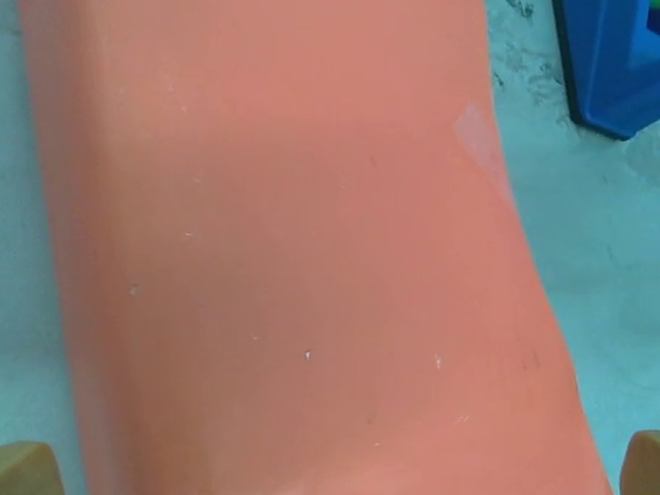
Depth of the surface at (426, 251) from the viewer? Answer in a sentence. The surface at (426, 251) sits 18.1 cm from the camera.
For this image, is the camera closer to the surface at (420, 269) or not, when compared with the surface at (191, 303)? no
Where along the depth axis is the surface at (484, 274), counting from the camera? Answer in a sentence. The z-distance from the camera to the surface at (484, 274) is 19.1 cm.
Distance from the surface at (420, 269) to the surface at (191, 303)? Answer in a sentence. Measured point to point, the surface at (191, 303) and the surface at (420, 269) are 7.4 cm apart.
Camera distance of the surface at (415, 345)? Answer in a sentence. Relative to the camera, the surface at (415, 345) sits at a depth of 16.8 cm.
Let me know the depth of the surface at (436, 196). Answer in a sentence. The camera depth at the surface at (436, 196) is 19.0 cm.
